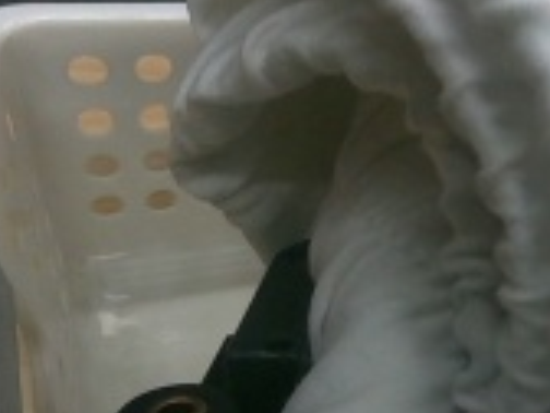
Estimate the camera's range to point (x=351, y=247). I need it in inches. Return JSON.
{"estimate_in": 3.3}
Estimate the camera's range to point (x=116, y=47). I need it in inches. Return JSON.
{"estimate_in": 7.1}
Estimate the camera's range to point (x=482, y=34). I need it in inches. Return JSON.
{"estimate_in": 2.4}
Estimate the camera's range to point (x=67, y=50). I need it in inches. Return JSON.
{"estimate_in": 7.0}
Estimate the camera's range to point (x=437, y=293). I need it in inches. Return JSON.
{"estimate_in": 2.8}
